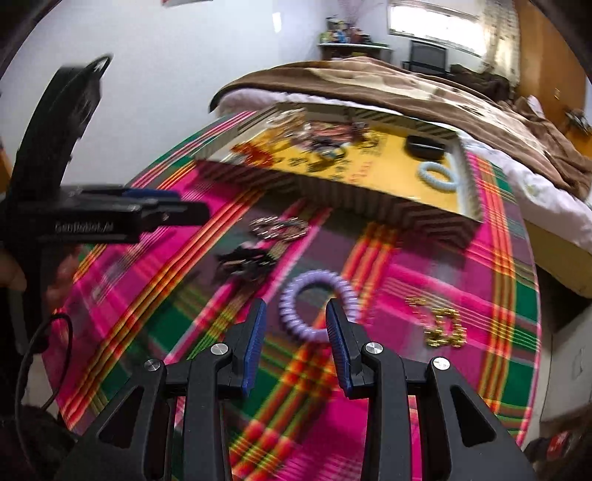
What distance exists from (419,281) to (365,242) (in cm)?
5.5

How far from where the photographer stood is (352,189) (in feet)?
0.60

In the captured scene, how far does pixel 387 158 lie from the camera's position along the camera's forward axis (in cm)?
25.7

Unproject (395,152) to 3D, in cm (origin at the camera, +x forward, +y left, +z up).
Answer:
(27.0, -13.8, 13.1)

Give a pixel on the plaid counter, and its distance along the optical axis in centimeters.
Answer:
(426, 259), 16.5 centimeters

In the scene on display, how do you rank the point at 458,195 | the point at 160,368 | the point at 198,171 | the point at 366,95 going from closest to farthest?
the point at 160,368
the point at 458,195
the point at 198,171
the point at 366,95

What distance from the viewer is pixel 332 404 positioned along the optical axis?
109 mm

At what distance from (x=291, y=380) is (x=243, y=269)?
83mm

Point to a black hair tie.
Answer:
[246,261]

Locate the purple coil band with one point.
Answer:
(317, 305)

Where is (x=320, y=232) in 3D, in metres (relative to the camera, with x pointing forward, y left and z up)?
(0.195, -0.023, 0.014)

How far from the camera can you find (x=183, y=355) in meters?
0.13

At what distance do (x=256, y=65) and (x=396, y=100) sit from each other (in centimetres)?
142.2

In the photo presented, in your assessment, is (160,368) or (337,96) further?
(337,96)

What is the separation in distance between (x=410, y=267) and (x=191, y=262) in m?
0.18

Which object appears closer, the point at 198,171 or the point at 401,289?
the point at 401,289

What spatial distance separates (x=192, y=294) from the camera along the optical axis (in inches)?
6.53

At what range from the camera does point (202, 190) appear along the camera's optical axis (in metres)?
0.26

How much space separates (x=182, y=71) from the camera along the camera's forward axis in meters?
0.97

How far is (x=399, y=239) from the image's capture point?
0.18m

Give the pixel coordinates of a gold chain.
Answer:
(444, 326)
